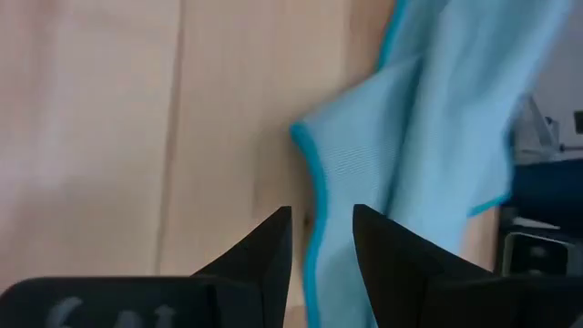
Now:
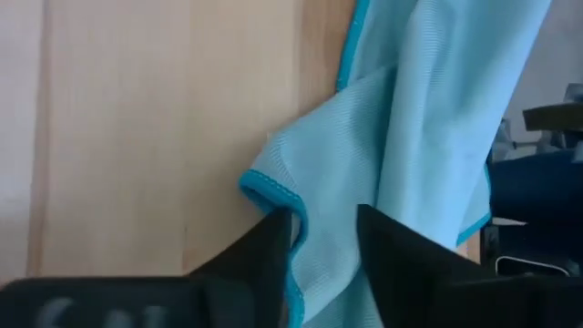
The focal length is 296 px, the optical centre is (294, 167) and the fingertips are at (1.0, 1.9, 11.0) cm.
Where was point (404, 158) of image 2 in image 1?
[423, 132]
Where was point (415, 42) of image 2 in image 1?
[443, 36]
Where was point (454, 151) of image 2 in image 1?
[469, 126]
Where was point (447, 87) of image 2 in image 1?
[467, 73]
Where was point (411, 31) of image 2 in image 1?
[439, 28]
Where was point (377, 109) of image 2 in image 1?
[405, 91]
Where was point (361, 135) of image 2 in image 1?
[389, 110]
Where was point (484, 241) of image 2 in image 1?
[500, 219]
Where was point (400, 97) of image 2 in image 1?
[425, 81]
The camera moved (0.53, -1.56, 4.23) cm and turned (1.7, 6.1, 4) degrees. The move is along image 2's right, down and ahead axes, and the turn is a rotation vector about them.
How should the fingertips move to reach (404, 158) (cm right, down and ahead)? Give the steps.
In image 1: (423, 132)
Lens distortion: small
With the camera's turn undone = (423, 132) rotated by (-1.7, -6.1, -4) degrees = (384, 135)
Parallax in y = 135 − 158 = -23 px
Pixels from centre = 135 − 167 = -32 px
Depth = (focal length × move down − pixels from centre × move ahead) / parallax = (296 × (-1.56) − (-32) × 4.23) / (-23) = (-461.76 − (-135.36)) / (-23) = -326.4 / (-23) = 14.2 cm
Right of the camera = (x − centre x) × depth / focal length = (404 − 294) × 14.2 / 296 = 5.3 cm
Down from the camera = (y − centre y) × depth / focal length = (158 − 167) × 14.2 / 296 = -0.4 cm
Offset = (right, down, depth) − fingertips = (5.3, -0.4, 14.2) − (1.0, 1.9, 11.0) = (4.3, -2.3, 3.2) cm
Between the fingers? no
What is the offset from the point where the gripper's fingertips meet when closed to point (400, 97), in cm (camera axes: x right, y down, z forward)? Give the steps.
In image 1: (425, 81)
Lens distortion: small, but the parallax is too slight for a reliable depth
Depth ≈ 15.4 cm
Right of the camera = (x − centre x) × depth / focal length = (400 − 294) × 15.4 / 296 = 5.5 cm
Down from the camera = (y − centre y) × depth / focal length = (97 − 167) × 15.4 / 296 = -3.6 cm
Offset = (right, down, depth) − fingertips = (5.5, -3.6, 15.4) − (1.0, 1.9, 11.0) = (4.5, -5.5, 4.4) cm
Between the fingers? no
